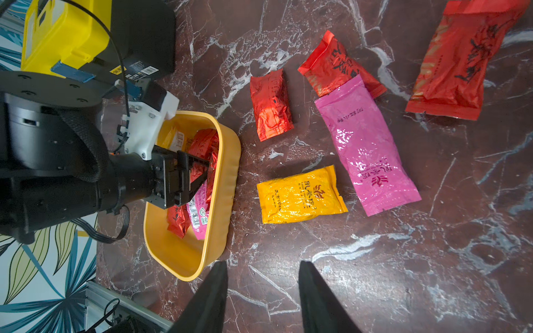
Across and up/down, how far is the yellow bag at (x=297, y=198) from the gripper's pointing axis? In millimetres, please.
The alignment correction needed for the yellow bag at (x=297, y=198) in the gripper frame is 43 millimetres right and 54 millimetres down.
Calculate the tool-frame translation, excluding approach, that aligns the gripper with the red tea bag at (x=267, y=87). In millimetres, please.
Aligning the claw with the red tea bag at (x=267, y=87) in the gripper's own frame takes 6 millimetres right and 59 millimetres up.
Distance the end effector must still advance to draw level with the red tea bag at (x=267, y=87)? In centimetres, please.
Still 23.0 centimetres.
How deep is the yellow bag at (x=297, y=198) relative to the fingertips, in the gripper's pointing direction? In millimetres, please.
131 millimetres in the pointing direction.
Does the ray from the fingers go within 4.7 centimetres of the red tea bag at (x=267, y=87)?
no
